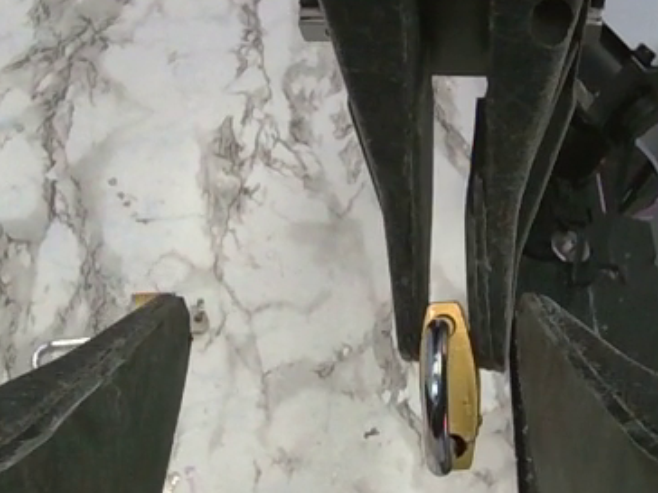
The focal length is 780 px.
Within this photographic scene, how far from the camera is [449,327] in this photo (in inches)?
6.76

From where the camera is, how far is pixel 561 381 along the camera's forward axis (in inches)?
4.34

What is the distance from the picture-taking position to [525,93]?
149mm

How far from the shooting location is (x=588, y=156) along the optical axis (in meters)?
0.57

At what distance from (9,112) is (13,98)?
0.042 ft

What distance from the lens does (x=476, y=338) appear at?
0.563 feet

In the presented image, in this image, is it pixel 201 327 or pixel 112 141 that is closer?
pixel 201 327

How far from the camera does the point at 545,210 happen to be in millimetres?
585

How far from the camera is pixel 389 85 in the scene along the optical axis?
0.506 feet

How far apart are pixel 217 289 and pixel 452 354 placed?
34.1cm

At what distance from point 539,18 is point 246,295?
375mm

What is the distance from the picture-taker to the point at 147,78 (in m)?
0.57

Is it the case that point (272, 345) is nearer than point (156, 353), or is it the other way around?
point (156, 353)

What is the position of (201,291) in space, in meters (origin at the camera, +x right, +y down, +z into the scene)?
(-0.077, 0.027, 0.493)

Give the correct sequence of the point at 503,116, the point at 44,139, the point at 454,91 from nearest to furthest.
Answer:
1. the point at 503,116
2. the point at 44,139
3. the point at 454,91

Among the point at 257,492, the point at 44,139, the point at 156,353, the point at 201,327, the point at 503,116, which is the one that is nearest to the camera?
the point at 156,353

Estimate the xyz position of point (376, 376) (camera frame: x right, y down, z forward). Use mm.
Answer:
(31, 80, 489)

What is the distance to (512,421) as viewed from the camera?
1.623 feet

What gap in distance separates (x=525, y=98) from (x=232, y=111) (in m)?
0.45

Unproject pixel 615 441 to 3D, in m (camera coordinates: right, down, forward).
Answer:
(0.032, 0.021, 0.085)

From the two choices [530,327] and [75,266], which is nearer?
[530,327]

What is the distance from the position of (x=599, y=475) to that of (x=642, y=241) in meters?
0.55

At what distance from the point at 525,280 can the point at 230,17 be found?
31.2 cm
